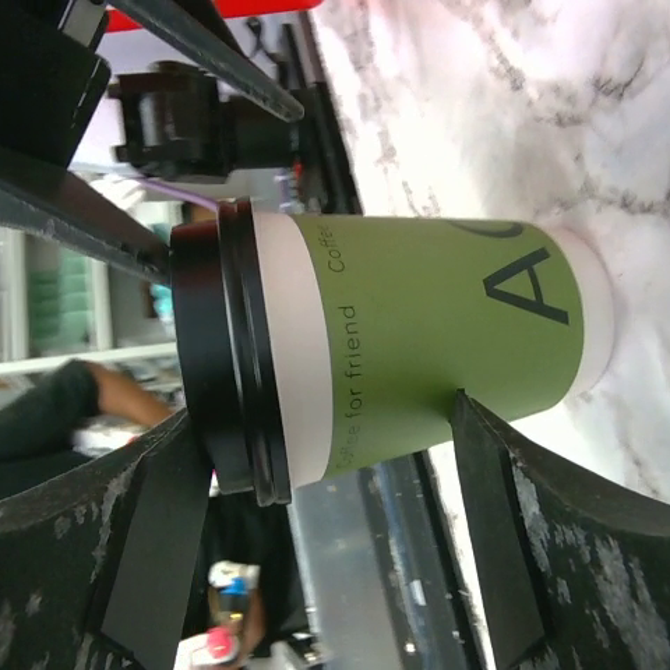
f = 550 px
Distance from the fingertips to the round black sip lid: 4.1 cm.
